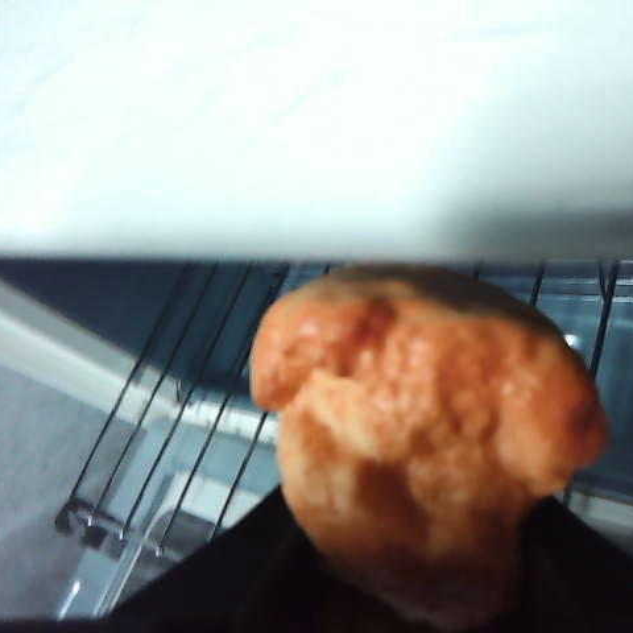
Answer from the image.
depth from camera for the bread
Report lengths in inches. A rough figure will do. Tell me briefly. I'd say 3 inches.
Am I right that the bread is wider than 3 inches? No.
